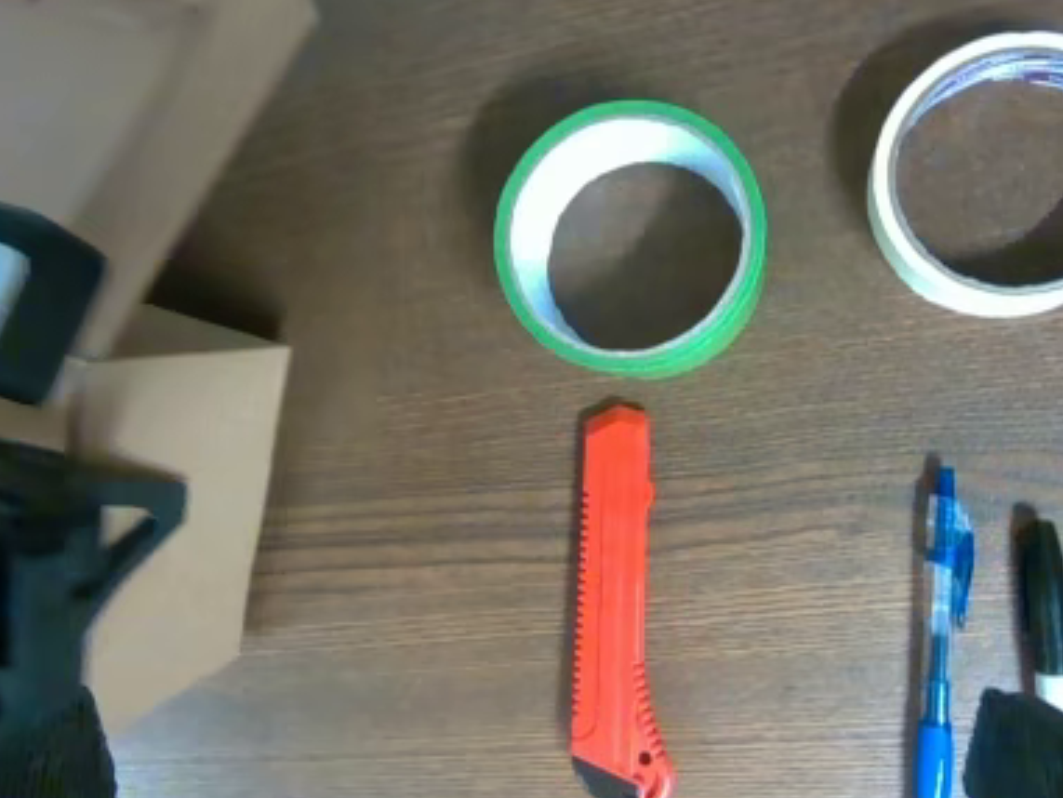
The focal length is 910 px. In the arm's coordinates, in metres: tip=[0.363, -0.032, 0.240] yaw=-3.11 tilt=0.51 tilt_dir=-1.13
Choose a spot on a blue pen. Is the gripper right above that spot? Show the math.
Blue pen: at (950, 525)
Going straight down, the gripper lands at: (698, 520)
Offset right in the image ≈ 0.086 m
Offset up in the image ≈ 0.001 m
Image right, in the arm's axes = (cos(yaw), sin(yaw)) = (cos(-3.11), sin(-3.11)) = (-1.000, -0.032)
Image up, in the arm's axes = (-sin(yaw), cos(yaw)) = (0.032, -1.000)
Move = offset right × image right + offset up × image up = 0.086 × (-1.000, -0.032) + 0.001 × (0.032, -1.000) = (-0.086, -0.004) m
New position = tip + move = (0.363, -0.032) + (-0.086, -0.004) = (0.277, -0.036) m
Distance to move = √((-0.086)² + (-0.004)²) = 0.086 m
Lined up (within 0.02 m)? 0.086 ≥ 0.02, so no
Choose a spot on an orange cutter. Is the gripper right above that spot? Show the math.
Orange cutter: at (620, 751)
Going straight down, the gripper lands at: (698, 520)
Offset right in the image ≈ -0.028 m
Offset up in the image ≈ -0.084 m
Image right, in the arm's axes = (cos(yaw), sin(yaw)) = (cos(-3.11), sin(-3.11)) = (-1.000, -0.032)
Image up, in the arm's axes = (-sin(yaw), cos(yaw)) = (0.032, -1.000)
Move = offset right × image right + offset up × image up = -0.028 × (-1.000, -0.032) + (-0.084) × (0.032, -1.000) = (0.025, 0.085) m
New position = tip + move = (0.363, -0.032) + (0.025, 0.085) = (0.388, 0.053) m
Distance to move = √(0.025² + 0.085²) = 0.089 m
Lined up (within 0.02 m)? 0.089 ≥ 0.02, so no
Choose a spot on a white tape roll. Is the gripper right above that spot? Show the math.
White tape roll: at (1042, 57)
Going straight down, the gripper lands at: (698, 520)
Offset right in the image ≈ 0.114 m
Offset up in the image ≈ 0.157 m
Image right, in the arm's axes = (cos(yaw), sin(yaw)) = (cos(-3.11), sin(-3.11)) = (-1.000, -0.032)
Image up, in the arm's axes = (-sin(yaw), cos(yaw)) = (0.032, -1.000)
Move = offset right × image right + offset up × image up = 0.114 × (-1.000, -0.032) + 0.157 × (0.032, -1.000) = (-0.109, -0.161) m
New position = tip + move = (0.363, -0.032) + (-0.109, -0.161) = (0.254, -0.193) m
Distance to move = √((-0.109)² + (-0.161)²) = 0.194 m
Lined up (within 0.02 m)? 0.194 ≥ 0.02, so no
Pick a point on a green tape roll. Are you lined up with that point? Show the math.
Green tape roll: at (620, 135)
Going straight down, the gripper lands at: (698, 520)
Offset right in the image ≈ -0.024 m
Offset up in the image ≈ 0.135 m
Image right, in the arm's axes = (cos(yaw), sin(yaw)) = (cos(-3.11), sin(-3.11)) = (-1.000, -0.032)
Image up, in the arm's axes = (-sin(yaw), cos(yaw)) = (0.032, -1.000)
Move = offset right × image right + offset up × image up = -0.024 × (-1.000, -0.032) + 0.135 × (0.032, -1.000) = (0.028, -0.134) m
New position = tip + move = (0.363, -0.032) + (0.028, -0.134) = (0.391, -0.166) m
Distance to move = √(0.028² + (-0.134)²) = 0.137 m
Lined up (within 0.02 m)? 0.137 ≥ 0.02, so no
